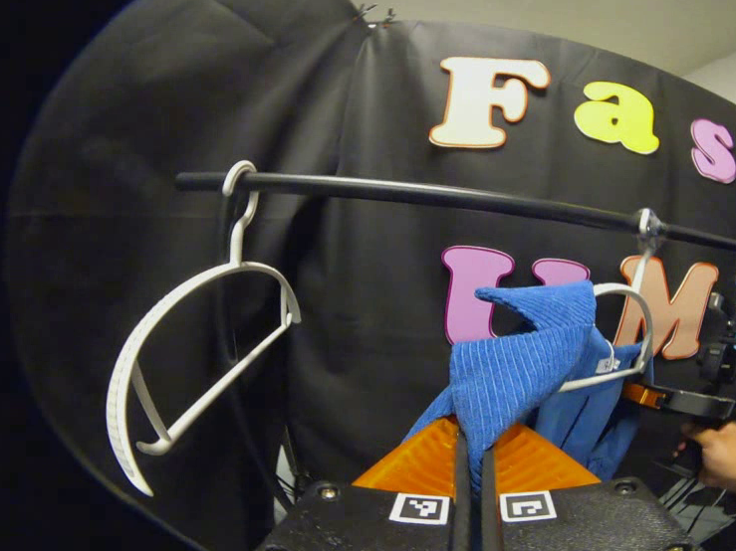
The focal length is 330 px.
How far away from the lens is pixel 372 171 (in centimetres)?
67.9

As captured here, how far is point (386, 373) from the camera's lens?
65.2 centimetres

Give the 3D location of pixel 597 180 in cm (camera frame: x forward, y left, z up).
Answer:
(52.3, -47.8, 24.0)

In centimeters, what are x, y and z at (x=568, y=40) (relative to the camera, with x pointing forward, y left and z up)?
(51.0, -47.0, 75.3)

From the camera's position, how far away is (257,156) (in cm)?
53.7

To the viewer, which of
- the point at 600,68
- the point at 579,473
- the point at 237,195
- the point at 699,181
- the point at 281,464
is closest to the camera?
the point at 579,473

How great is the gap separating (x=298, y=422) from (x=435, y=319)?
0.47 metres

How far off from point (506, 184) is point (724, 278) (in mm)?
640

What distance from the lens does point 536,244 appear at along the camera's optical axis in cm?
56.6

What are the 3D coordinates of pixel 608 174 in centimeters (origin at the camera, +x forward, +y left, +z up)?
(51.2, -50.6, 25.8)

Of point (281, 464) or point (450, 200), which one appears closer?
point (450, 200)

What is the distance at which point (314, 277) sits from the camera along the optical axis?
70.3cm

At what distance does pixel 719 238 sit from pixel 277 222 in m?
0.71

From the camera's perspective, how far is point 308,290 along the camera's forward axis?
707mm

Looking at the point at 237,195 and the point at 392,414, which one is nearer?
the point at 237,195

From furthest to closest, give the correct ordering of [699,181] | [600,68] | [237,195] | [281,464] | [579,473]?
1. [281,464]
2. [600,68]
3. [699,181]
4. [237,195]
5. [579,473]

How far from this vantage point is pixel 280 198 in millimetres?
615

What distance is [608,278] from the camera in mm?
516

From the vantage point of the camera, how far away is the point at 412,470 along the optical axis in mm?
87

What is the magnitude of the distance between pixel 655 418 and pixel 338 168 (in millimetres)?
1069

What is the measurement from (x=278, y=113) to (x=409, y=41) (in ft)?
1.55

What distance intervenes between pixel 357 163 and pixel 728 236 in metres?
0.96

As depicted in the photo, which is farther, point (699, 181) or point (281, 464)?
point (281, 464)
